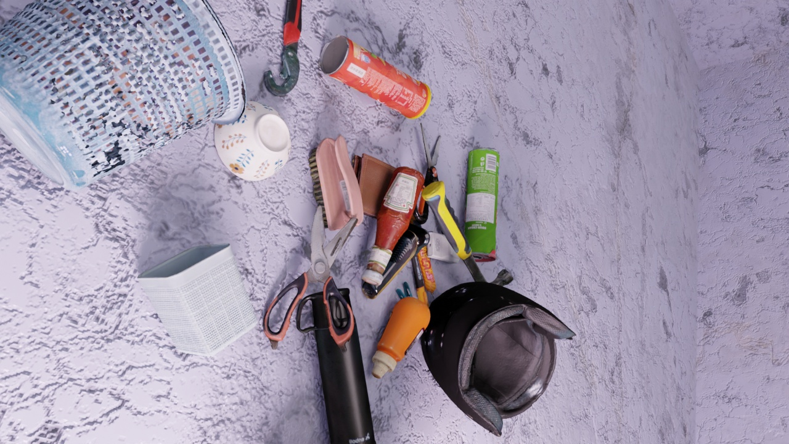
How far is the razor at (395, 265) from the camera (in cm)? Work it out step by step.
Opposite edges: (423, 228), (367, 297)
Physical size across the line of sight ≈ 15.5 cm
Size in pixels = √((423 − 367)² + (297 − 228)²) = 89 px
Focal length ≈ 570 px
Distance from the camera = focal length × physical size ÷ size in pixels = 570 × 15.5 ÷ 89 = 99.3 cm
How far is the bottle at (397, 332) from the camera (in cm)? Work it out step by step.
Opposite edges: (417, 298), (378, 378)
Physical size across the line of sight ≈ 15.2 cm
Size in pixels = √((417 − 378)² + (378 − 298)²) = 89 px
Distance from the camera = focal length × physical size ÷ size in pixels = 570 × 15.2 ÷ 89 = 97.3 cm
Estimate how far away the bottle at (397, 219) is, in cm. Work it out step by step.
Opposite edges: (412, 168), (370, 284)
Physical size across the line of sight ≈ 20.7 cm
Size in pixels = √((412 − 370)² + (284 − 168)²) = 123 px
Distance from the camera = focal length × physical size ÷ size in pixels = 570 × 20.7 ÷ 123 = 95.9 cm
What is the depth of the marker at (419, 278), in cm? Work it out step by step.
Opposite edges: (414, 256), (423, 302)
Physical size across the line of sight ≈ 8.8 cm
Size in pixels = √((423 − 414)² + (302 − 256)²) = 47 px
Distance from the camera = focal length × physical size ÷ size in pixels = 570 × 8.8 ÷ 47 = 106.7 cm
